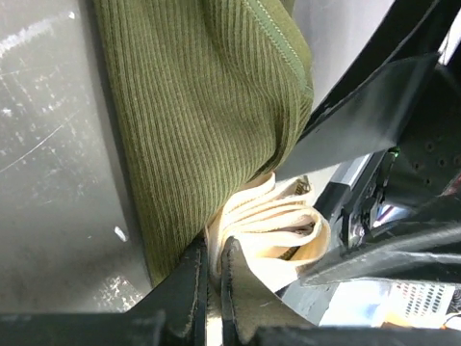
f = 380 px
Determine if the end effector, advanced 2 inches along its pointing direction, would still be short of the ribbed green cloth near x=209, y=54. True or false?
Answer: false
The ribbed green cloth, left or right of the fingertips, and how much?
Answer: left: 0.1 inches
